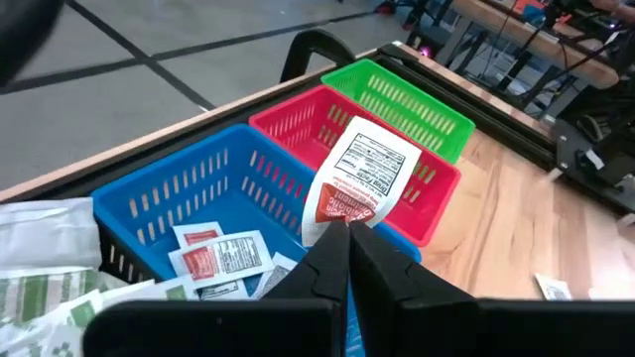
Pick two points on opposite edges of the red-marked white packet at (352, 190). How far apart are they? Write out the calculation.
Physical span ≈ 2.9 cm
Endpoints: (317, 172), (390, 210)
Span in pixels = √((390 - 317)² + (210 - 172)²) = 82 px
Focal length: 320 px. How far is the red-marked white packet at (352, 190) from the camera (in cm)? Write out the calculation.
Distance = focal length × physical span / span in pixels = 320 × 2.9 / 82 = 11.3 cm
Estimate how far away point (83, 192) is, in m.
0.200
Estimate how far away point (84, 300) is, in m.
0.123
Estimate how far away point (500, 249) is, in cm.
31.2
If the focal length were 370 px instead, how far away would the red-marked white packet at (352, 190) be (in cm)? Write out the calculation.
Distance = focal length × physical span / span in pixels = 370 × 2.9 / 82 = 13.1 cm
